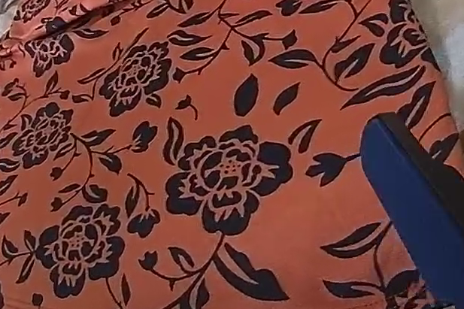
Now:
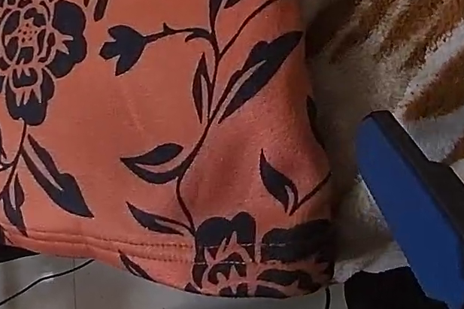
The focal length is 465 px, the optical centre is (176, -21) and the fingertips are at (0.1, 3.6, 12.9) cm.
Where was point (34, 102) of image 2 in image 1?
[236, 217]
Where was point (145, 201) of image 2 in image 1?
[341, 274]
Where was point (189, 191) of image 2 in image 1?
[384, 254]
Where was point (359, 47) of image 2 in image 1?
out of view
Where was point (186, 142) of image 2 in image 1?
[382, 219]
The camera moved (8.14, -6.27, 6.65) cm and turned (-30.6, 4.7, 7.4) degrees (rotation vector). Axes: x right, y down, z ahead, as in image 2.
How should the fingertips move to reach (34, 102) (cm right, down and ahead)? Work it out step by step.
In image 1: (236, 217)
Lens distortion: too large to triangulate
Depth ≈ 19.3 cm
Right of the camera ≈ -6.2 cm
Down from the camera ≈ 5.4 cm
From the fingertips = (right, down, depth) - fingertips = (-6.2, 5.4, 19.3) - (0.1, 3.6, 12.9) = (-6.3, 1.8, 6.4) cm
Would closing now pinch that exact spot? no
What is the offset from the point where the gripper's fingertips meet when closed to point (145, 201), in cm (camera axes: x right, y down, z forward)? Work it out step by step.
In image 1: (341, 274)
Lens distortion: too large to triangulate
Depth ≈ 15.5 cm
Right of the camera ≈ -1.1 cm
Down from the camera ≈ 8.0 cm
From the fingertips = (right, down, depth) - fingertips = (-1.1, 8.0, 15.5) - (0.1, 3.6, 12.9) = (-1.2, 4.4, 2.6) cm
Would closing now pinch that exact spot? no
